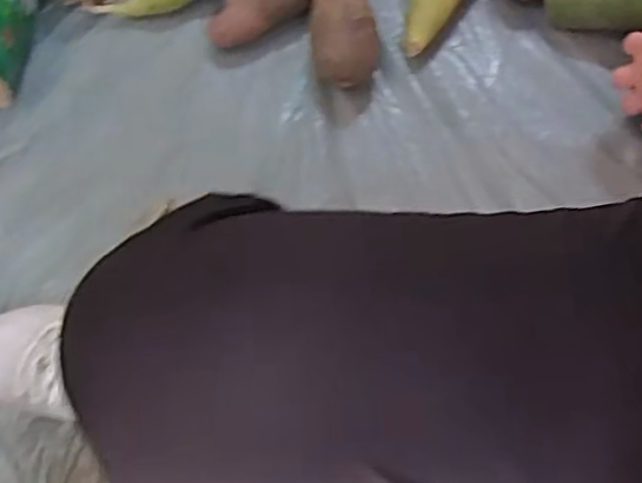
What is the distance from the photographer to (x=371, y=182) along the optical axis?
0.73 meters

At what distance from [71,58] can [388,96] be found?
1.083 ft

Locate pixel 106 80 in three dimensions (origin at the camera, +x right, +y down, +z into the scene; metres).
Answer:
(-0.218, -0.167, 0.778)

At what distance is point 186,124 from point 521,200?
0.34 meters

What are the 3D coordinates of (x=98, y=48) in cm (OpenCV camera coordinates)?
(-23.0, -20.2, 78.7)

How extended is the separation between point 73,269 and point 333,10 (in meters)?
0.34

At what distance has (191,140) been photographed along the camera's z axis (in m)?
0.75

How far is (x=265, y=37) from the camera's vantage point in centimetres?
76.6

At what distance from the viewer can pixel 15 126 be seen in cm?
76.8

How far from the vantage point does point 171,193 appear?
0.73m

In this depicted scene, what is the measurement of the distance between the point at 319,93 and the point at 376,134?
7.0 centimetres

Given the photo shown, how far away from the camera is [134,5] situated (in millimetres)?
784

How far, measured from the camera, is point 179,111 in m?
0.76

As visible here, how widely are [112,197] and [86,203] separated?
2.5 centimetres

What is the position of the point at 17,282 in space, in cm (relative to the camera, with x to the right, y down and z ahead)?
(-27.8, 3.5, 72.5)

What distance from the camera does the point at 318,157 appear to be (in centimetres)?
73.7

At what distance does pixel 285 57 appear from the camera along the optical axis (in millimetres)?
772

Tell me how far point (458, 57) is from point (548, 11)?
0.345ft
